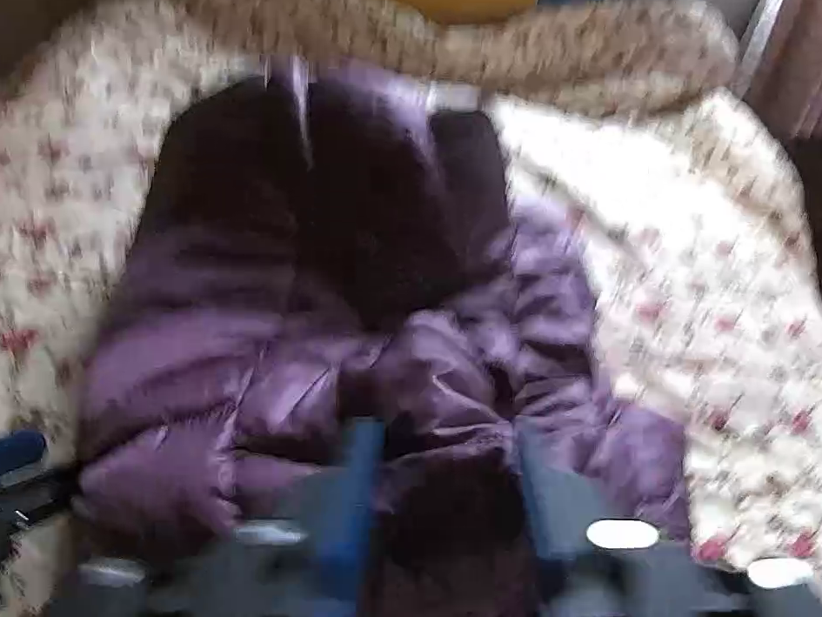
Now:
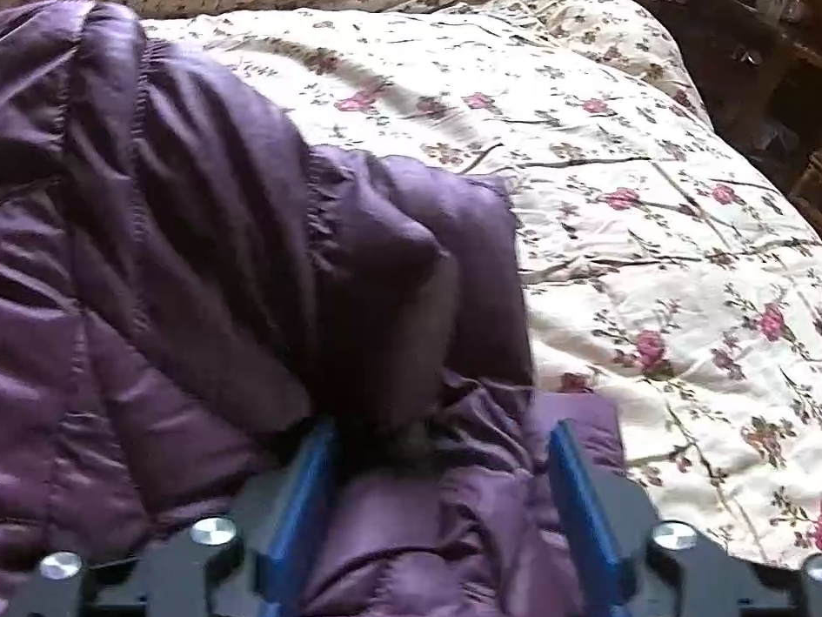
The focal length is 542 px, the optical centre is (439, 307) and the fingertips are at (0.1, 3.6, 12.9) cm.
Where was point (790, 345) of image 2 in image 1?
[810, 437]
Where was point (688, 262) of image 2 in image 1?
[755, 373]
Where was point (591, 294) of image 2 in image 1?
[690, 381]
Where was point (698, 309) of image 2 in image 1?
[754, 402]
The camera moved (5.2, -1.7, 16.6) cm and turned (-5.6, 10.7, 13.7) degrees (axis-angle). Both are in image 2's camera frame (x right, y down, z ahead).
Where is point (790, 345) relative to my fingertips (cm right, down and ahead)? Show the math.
In image 1: (810, 437)
Lens distortion: too large to triangulate
Estimated depth ≈ 25.4 cm
Right of the camera ≈ 19.4 cm
Down from the camera ≈ 2.1 cm
Offset = (right, down, depth) - fingertips = (19.4, 2.1, 25.4) - (0.1, 3.6, 12.9) = (19.3, -1.5, 12.5) cm
If I closed now, would that point be between the fingertips? no
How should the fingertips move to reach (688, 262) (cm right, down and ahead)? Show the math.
In image 1: (755, 373)
Lens distortion: too large to triangulate
Estimated depth ≈ 27.9 cm
Right of the camera ≈ 13.9 cm
Down from the camera ≈ -2.5 cm
Offset = (right, down, depth) - fingertips = (13.9, -2.5, 27.9) - (0.1, 3.6, 12.9) = (13.8, -6.1, 15.0) cm
If I closed now, would that point be between the fingertips? no
